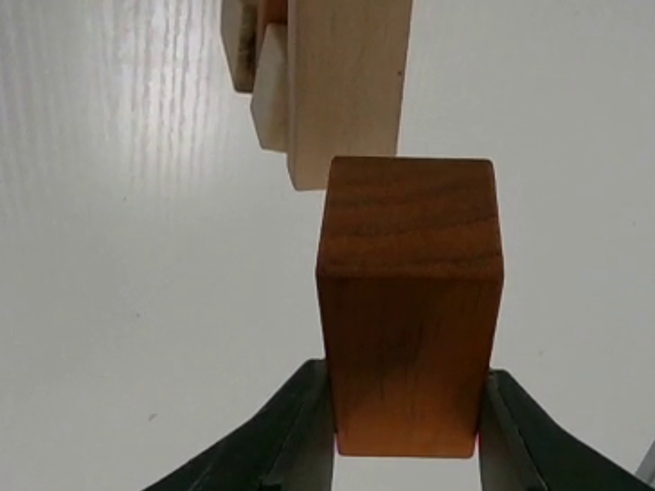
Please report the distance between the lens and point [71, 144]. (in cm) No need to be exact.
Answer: Roughly 31 centimeters.
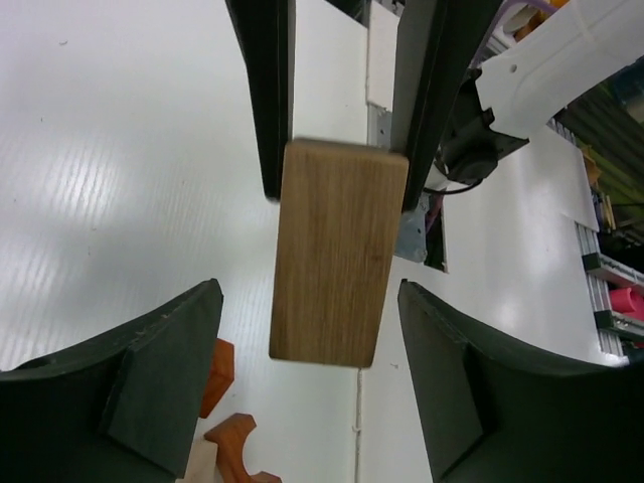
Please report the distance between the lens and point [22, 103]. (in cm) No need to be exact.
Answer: Roughly 29 centimeters.
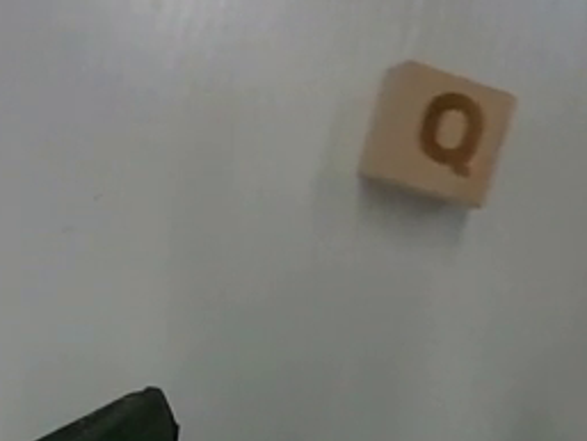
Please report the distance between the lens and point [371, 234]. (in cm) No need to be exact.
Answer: Roughly 25 centimeters.
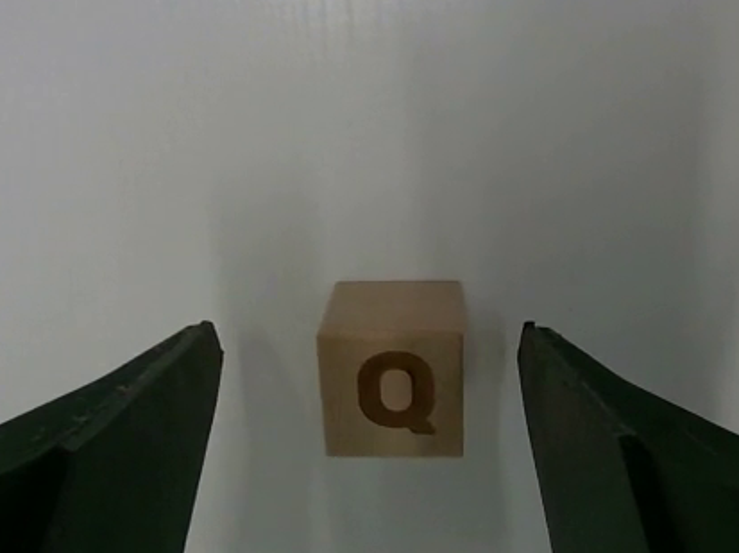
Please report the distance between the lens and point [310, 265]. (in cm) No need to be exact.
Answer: Roughly 17 centimeters.
